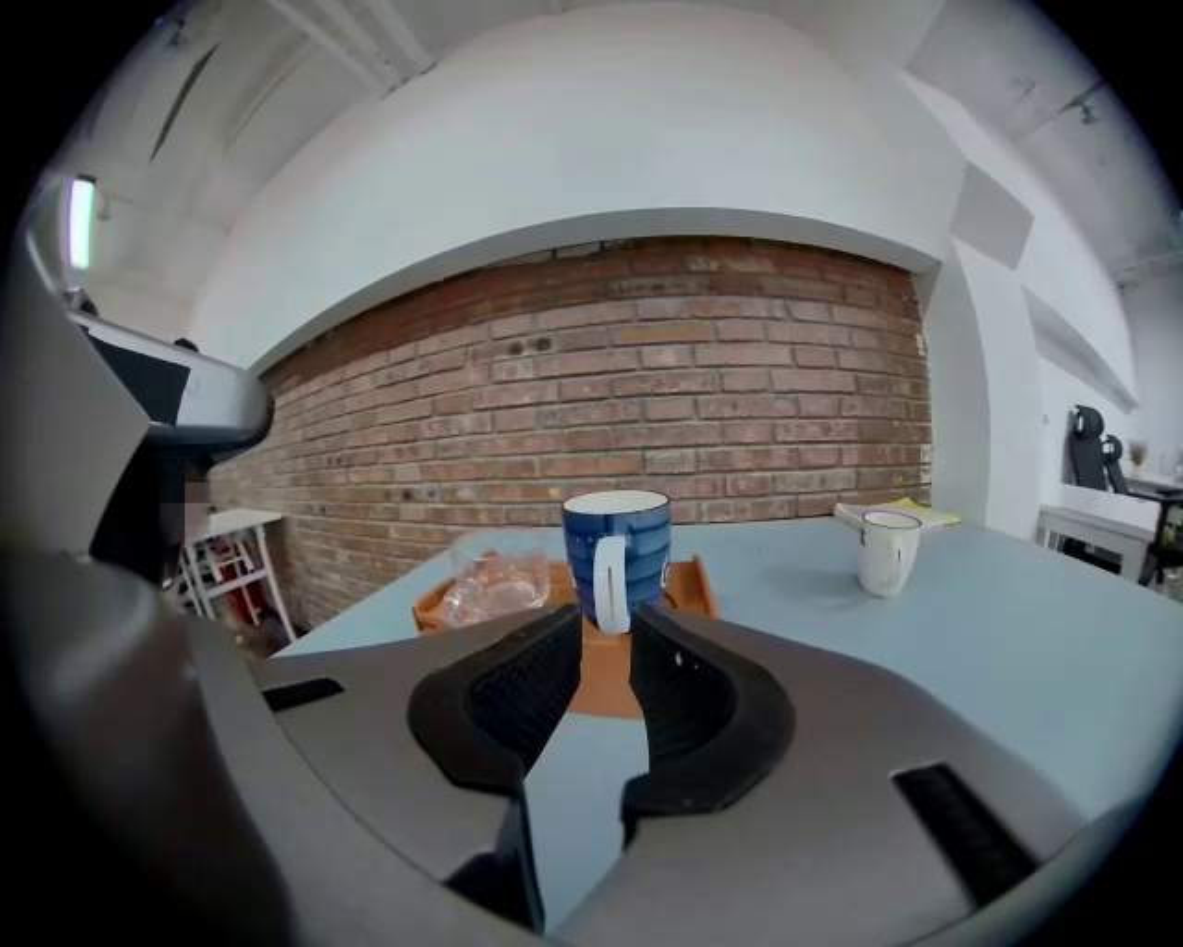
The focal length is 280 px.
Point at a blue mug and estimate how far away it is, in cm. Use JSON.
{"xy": [614, 531], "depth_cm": 16.2}
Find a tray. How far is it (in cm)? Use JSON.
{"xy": [605, 696], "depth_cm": 17.3}
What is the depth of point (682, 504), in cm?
61.1
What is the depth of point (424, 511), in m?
0.702
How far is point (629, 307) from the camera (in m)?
0.573
